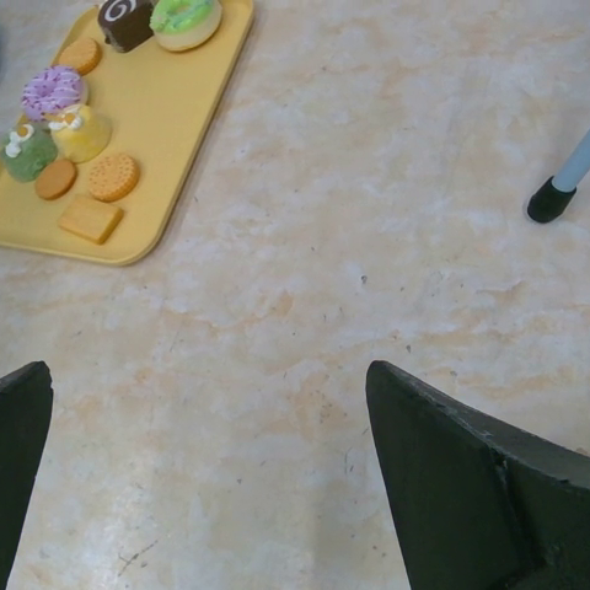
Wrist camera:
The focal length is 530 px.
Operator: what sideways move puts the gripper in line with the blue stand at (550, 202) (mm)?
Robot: right 201 mm
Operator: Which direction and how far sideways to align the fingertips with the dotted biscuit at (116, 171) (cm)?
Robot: left 8.8 cm
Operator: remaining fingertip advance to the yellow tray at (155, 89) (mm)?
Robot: 403 mm
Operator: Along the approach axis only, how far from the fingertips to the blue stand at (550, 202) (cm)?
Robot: 16.8 cm
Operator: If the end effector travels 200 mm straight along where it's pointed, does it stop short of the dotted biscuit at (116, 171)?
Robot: yep
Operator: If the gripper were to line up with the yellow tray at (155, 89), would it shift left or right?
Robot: left
